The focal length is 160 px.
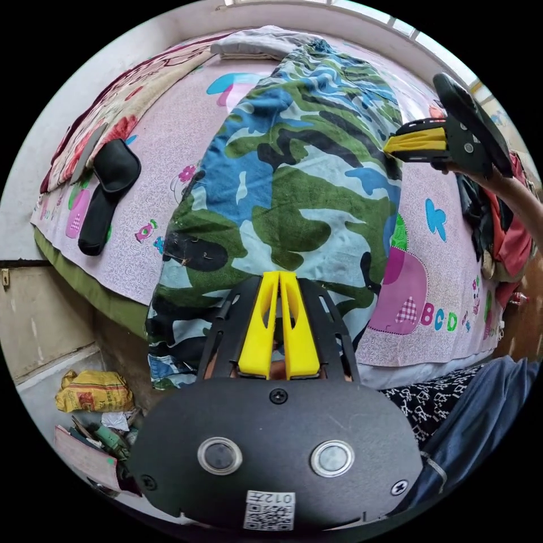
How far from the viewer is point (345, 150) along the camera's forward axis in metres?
0.18

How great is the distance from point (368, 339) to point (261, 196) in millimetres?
249

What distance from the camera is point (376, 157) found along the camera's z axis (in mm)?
187

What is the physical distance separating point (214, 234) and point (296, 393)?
0.542ft

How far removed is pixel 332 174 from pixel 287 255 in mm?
133

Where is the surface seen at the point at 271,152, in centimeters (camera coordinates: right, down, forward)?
(-0.2, -16.4, 17.4)

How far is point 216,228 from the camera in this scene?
16.6 centimetres

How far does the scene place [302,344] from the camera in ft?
0.23

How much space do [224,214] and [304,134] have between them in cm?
16.8

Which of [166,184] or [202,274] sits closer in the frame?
[202,274]

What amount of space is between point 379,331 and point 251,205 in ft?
0.83

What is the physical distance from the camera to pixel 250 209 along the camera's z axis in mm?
178

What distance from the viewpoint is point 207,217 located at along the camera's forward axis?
0.16 m

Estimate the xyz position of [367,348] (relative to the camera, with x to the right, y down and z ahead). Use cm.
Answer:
(14.3, 10.9, 20.0)

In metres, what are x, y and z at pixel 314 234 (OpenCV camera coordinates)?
(0.049, -0.049, 0.179)

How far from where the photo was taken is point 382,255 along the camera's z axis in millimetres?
184

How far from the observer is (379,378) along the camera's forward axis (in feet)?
0.67

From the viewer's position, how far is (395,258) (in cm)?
20.4

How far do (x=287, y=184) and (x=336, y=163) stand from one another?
0.09 metres

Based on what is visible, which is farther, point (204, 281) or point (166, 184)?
point (166, 184)
